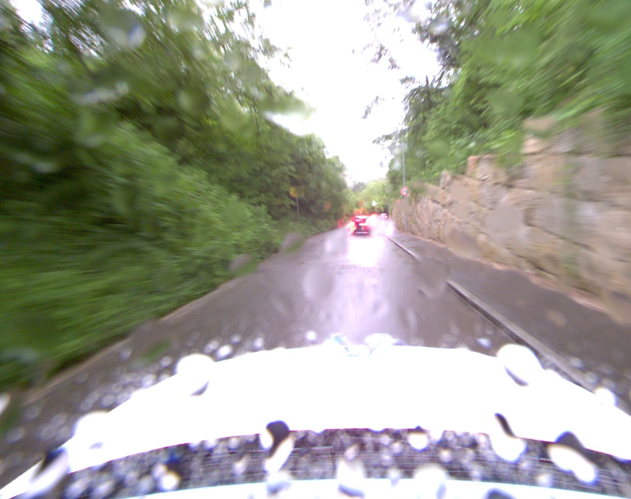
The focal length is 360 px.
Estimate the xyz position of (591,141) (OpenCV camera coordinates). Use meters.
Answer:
(3.92, -1.50, 4.57)

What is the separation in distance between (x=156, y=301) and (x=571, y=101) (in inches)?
307

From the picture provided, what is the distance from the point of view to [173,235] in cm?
807

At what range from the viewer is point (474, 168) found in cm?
1050

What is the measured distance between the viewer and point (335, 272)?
9.13m

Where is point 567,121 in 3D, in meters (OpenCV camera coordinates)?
(4.25, -2.12, 5.44)

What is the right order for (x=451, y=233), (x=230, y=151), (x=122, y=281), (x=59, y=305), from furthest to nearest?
(x=230, y=151)
(x=451, y=233)
(x=122, y=281)
(x=59, y=305)

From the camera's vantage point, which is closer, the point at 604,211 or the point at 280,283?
the point at 604,211

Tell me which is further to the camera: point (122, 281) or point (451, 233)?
point (451, 233)

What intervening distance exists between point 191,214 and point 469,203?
8.21 m

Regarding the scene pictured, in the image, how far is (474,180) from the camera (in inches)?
404

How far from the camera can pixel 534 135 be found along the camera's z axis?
22.3 ft

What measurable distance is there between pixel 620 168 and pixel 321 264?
7743 millimetres

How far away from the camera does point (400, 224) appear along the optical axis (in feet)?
95.5

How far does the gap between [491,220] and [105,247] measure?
860cm

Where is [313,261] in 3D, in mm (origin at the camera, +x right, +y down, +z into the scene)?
(-23, 342, 11392)

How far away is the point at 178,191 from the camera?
8.89 metres

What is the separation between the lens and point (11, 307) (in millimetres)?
3595

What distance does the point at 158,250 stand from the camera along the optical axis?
23.6 ft

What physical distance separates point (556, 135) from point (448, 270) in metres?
3.55

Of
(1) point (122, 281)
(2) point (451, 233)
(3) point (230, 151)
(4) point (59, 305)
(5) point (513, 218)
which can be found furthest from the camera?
(3) point (230, 151)

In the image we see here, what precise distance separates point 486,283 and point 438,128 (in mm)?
15111

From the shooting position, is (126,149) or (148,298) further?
(126,149)
